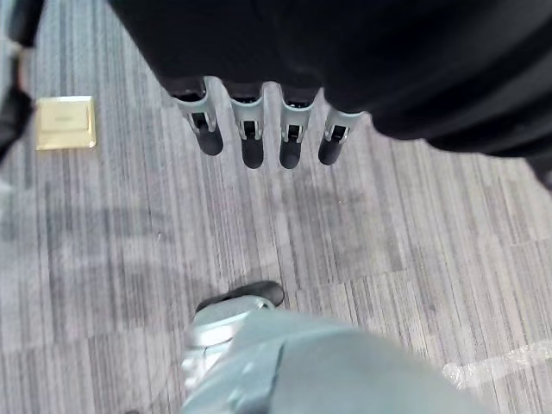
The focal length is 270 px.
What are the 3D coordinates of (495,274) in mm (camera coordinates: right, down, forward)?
(556, 135, 708)

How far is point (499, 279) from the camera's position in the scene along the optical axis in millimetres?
708

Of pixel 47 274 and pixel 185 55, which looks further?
pixel 47 274

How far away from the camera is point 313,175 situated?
0.658 metres

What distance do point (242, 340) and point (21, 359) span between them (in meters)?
0.602

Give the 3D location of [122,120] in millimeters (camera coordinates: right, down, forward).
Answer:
(-356, -229, 601)

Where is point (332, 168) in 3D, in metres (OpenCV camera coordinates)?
(0.124, -0.135, 0.669)

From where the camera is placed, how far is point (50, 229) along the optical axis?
1.811 feet

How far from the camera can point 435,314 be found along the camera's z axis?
2.178 ft

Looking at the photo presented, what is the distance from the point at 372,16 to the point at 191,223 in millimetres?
579

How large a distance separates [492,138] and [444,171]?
727 mm

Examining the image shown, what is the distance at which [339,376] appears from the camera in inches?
5.23

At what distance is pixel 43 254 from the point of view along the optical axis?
0.545 m

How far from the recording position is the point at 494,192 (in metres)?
0.741

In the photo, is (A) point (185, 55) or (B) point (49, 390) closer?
(A) point (185, 55)

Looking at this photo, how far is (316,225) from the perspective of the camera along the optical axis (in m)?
0.644

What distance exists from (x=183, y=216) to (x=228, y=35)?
568mm

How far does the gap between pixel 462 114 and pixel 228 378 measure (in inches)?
6.65

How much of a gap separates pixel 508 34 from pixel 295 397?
0.496 ft

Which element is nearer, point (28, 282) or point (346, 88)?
point (346, 88)

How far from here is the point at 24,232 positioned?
54.4cm
